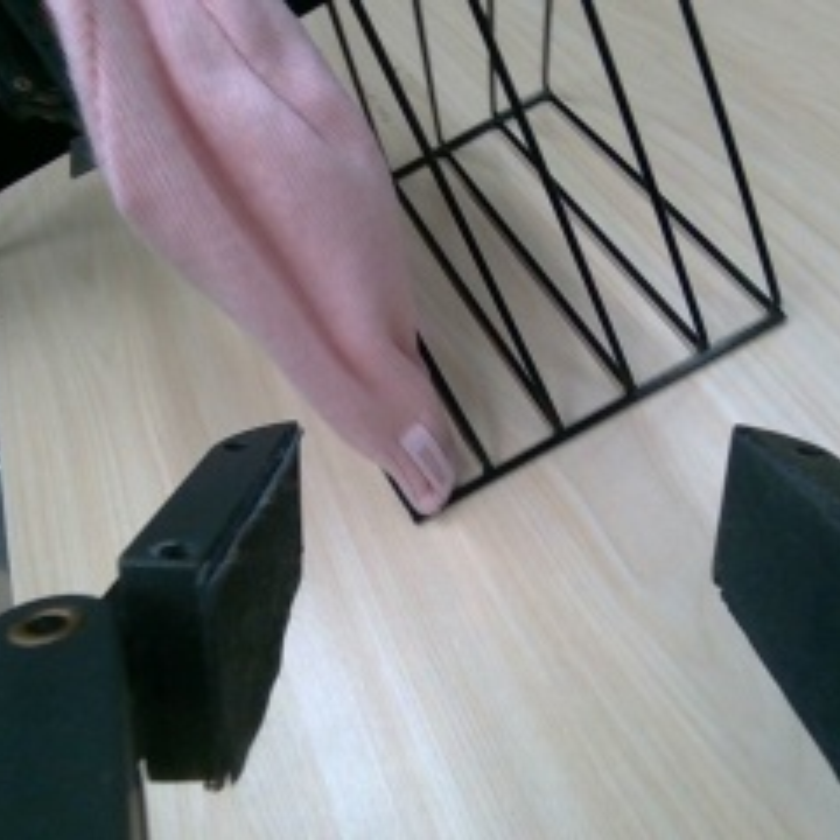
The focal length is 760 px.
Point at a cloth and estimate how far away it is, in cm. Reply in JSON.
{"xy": [229, 131], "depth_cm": 19.0}
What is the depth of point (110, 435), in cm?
36.3
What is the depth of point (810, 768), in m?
0.212
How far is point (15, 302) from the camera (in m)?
0.443
